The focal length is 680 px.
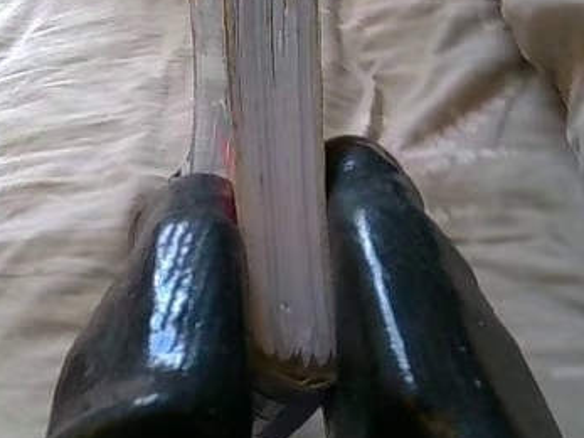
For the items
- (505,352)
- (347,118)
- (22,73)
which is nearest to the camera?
(505,352)

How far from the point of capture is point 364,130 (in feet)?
1.43

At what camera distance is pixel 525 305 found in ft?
1.10

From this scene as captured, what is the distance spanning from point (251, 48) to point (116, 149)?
40.2cm

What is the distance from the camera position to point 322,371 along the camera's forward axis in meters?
0.07

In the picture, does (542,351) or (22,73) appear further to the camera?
(22,73)

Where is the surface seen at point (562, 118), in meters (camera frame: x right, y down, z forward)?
(0.158, -0.058, 0.404)

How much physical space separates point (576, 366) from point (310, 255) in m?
0.28

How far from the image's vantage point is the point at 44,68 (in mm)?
541

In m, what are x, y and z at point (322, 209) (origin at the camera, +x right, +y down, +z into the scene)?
(0.003, -0.001, 0.073)

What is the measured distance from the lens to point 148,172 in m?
0.44

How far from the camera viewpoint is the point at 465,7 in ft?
1.62

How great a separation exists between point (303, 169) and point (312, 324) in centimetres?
1.7

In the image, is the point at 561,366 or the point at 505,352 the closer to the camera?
the point at 505,352

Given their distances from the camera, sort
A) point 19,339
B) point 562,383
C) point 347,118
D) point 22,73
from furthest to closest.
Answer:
point 22,73 → point 347,118 → point 19,339 → point 562,383

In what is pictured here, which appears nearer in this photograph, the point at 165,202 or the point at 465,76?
the point at 165,202

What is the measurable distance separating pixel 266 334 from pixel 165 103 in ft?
1.43

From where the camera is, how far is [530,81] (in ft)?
1.42

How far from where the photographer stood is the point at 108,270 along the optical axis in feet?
1.27

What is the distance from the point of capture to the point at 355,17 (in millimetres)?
515

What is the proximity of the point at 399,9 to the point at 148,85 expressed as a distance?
0.20m

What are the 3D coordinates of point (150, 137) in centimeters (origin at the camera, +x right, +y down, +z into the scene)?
(-9.8, -5.5, 46.1)
